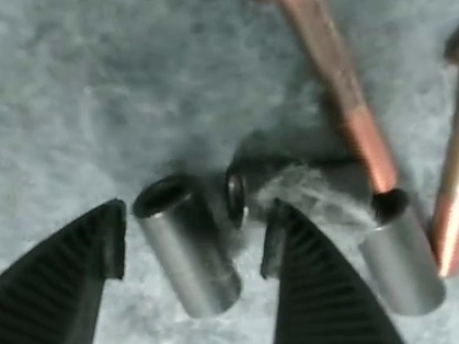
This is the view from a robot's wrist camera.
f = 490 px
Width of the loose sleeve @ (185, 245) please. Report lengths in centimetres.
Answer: 1.7 centimeters
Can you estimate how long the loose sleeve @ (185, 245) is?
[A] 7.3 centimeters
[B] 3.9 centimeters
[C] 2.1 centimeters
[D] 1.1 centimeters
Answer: B
